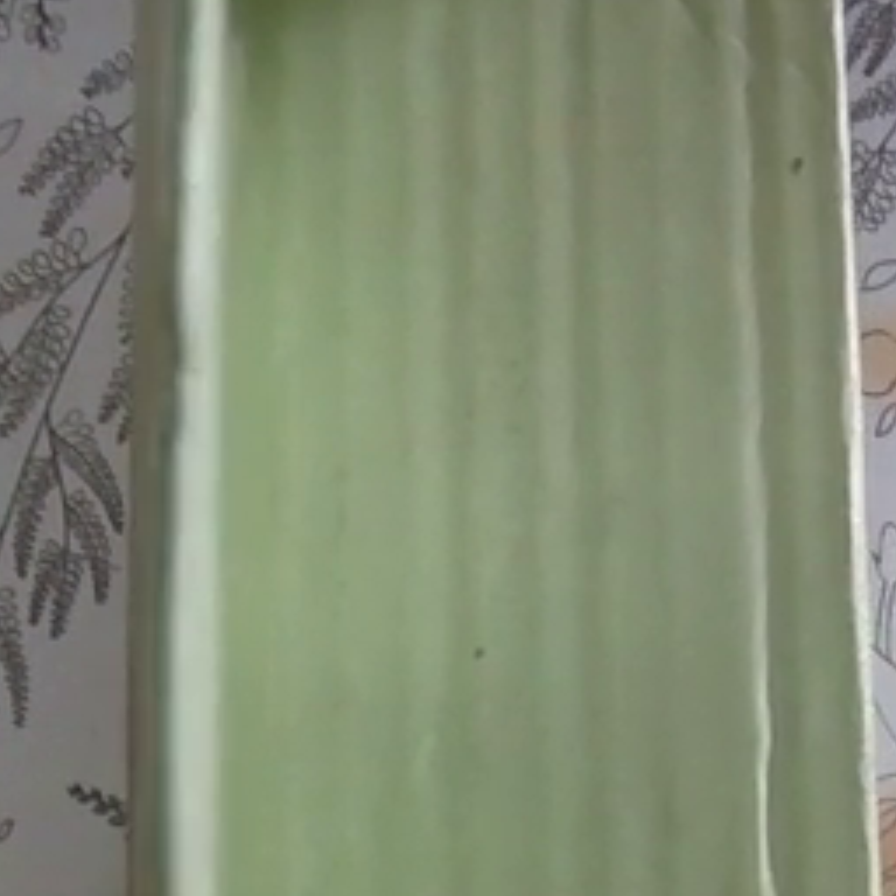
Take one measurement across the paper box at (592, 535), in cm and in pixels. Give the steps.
Real size ≈ 3.8 cm
Endpoints: (134, 535), (862, 535)
Apparent size = 862 - 134 = 728 px
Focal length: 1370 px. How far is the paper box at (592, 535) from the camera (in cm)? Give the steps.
Distance from the camera = focal length × real size / apparent size = 1370 × 3.8 / 728 = 7.2 cm
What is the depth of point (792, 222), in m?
0.076
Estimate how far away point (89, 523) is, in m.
0.179
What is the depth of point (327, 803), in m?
0.069
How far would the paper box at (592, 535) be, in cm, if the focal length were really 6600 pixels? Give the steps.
Distance from the camera = focal length × real size / apparent size = 6600 × 3.8 / 728 = 34.5 cm
